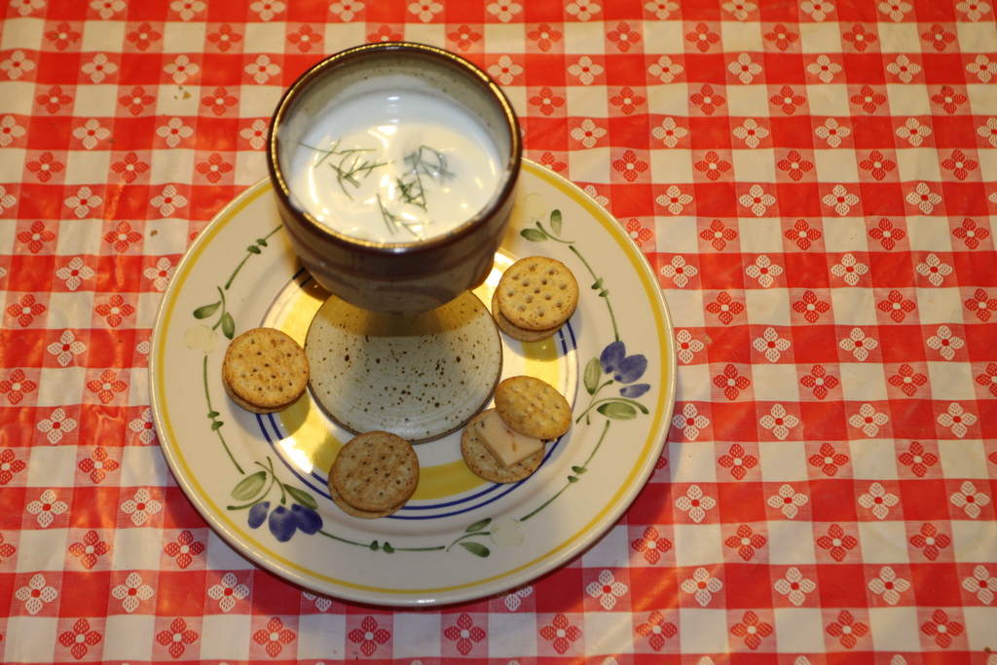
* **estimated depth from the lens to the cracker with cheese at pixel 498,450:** 64.4 centimetres
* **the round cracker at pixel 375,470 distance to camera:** 64.0 centimetres
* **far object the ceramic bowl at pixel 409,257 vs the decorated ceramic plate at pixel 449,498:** the decorated ceramic plate
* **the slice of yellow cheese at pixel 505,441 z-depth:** 64.6 centimetres
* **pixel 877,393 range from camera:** 72.4 centimetres
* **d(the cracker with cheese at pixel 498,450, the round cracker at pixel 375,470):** 6.3 centimetres
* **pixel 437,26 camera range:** 80.4 centimetres
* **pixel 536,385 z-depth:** 66.6 centimetres
